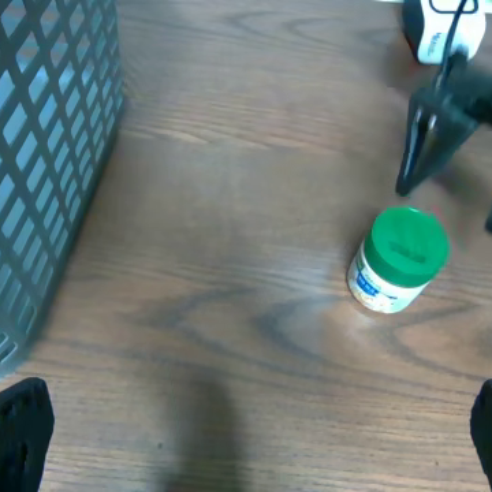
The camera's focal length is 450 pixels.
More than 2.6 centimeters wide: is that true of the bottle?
Yes
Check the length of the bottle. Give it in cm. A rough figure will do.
Looks like 10 centimeters.
